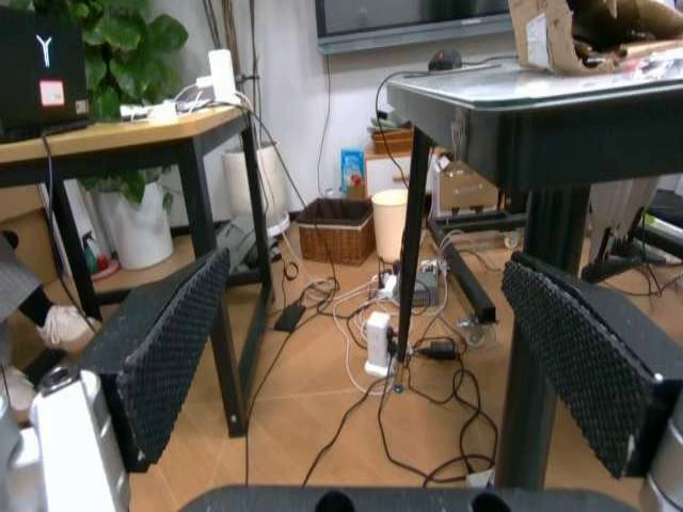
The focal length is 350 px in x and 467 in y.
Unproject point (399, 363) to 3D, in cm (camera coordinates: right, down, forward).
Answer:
(20.4, 26.4, 115.9)

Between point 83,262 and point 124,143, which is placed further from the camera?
point 83,262

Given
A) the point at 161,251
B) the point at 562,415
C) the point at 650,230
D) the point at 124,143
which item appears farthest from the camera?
the point at 161,251

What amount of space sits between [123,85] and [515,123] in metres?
2.246

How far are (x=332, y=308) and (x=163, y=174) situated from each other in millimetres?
1437

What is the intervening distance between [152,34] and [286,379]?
186.7 centimetres

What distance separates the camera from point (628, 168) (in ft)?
0.726

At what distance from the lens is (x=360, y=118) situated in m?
2.558

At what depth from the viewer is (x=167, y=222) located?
2.376 metres

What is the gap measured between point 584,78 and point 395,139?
208.1cm

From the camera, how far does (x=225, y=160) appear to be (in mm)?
2257

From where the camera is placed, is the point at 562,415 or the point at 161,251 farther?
the point at 161,251

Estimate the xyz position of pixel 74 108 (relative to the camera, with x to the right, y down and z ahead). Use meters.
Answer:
(-0.899, -0.382, 1.158)

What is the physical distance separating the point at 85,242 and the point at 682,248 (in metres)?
3.200

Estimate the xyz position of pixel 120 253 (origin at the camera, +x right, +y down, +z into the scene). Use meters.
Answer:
(-1.445, -0.025, 2.259)

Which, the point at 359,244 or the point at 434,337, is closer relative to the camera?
the point at 434,337

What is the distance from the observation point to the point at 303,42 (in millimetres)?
2429

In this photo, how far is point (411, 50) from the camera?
241.5 cm

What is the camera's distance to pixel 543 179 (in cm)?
22.7

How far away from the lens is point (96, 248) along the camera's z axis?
2267 mm

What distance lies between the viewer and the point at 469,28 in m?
2.243

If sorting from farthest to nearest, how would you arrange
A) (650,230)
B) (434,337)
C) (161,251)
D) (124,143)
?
1. (161,251)
2. (650,230)
3. (434,337)
4. (124,143)

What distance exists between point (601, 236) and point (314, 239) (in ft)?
4.448
